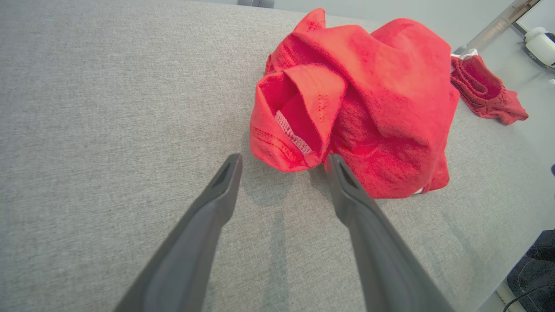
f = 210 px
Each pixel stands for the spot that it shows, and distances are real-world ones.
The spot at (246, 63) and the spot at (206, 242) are 22.0 cm apart.
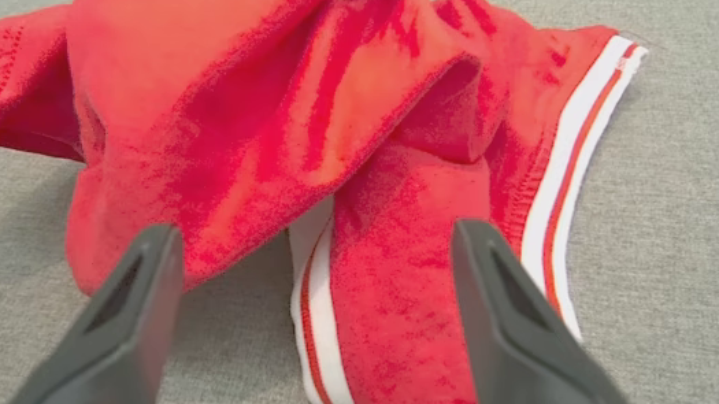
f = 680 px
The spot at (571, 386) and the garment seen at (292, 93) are 12.6 cm apart.
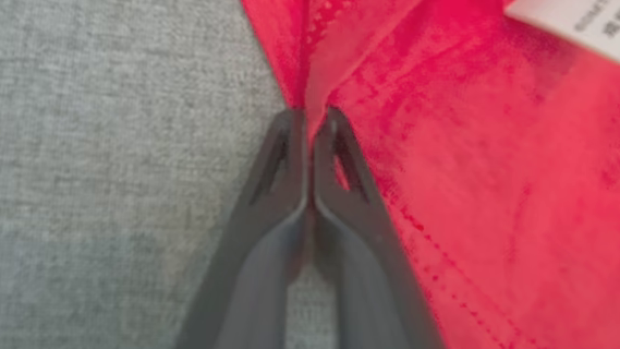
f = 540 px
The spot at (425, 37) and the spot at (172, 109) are 5.4 cm apart.
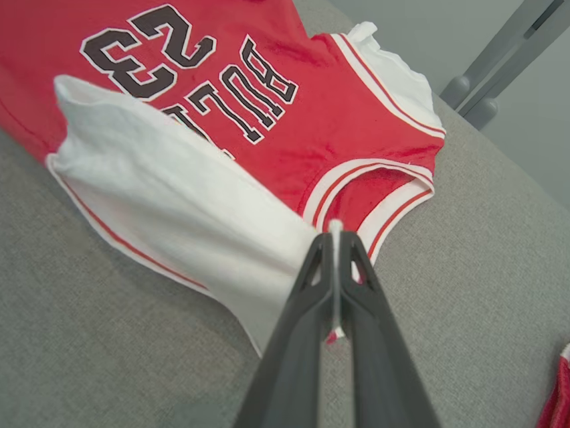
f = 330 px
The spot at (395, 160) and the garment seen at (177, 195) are 21.5 cm apart.
